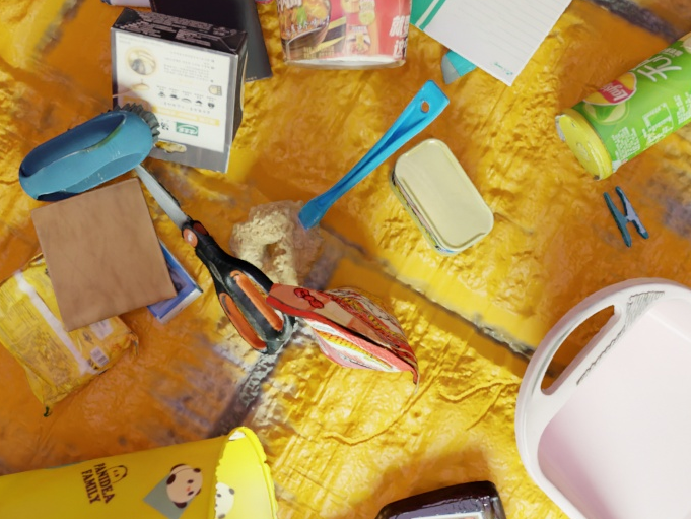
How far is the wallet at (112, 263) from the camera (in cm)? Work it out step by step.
Opposite edges: (81, 193), (119, 315)
True size across the view ≈ 11.3 cm
Size in pixels = √((119 − 81)² + (315 − 193)²) = 128 px
Focal length ≈ 930 px
Distance from the camera = focal length × true size / size in pixels = 930 × 11.3 / 128 = 82.1 cm
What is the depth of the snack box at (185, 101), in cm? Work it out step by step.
Opposite edges: (177, 17), (177, 163)
True size across the view ≈ 13.0 cm
Size in pixels = 163 − 17 = 146 px
Distance from the camera = focal length × true size / size in pixels = 930 × 13.0 / 146 = 82.8 cm
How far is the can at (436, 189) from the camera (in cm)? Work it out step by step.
Opposite edges: (408, 150), (474, 245)
True size across the view ≈ 10.2 cm
Size in pixels = √((474 − 408)² + (245 − 150)²) = 116 px
Distance from the camera = focal length × true size / size in pixels = 930 × 10.2 / 116 = 81.8 cm
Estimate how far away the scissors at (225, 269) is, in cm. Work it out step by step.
Opposite edges: (143, 167), (269, 354)
True size across the view ≈ 20.4 cm
Size in pixels = √((269 − 143)² + (354 − 167)²) = 225 px
Distance from the camera = focal length × true size / size in pixels = 930 × 20.4 / 225 = 84.3 cm
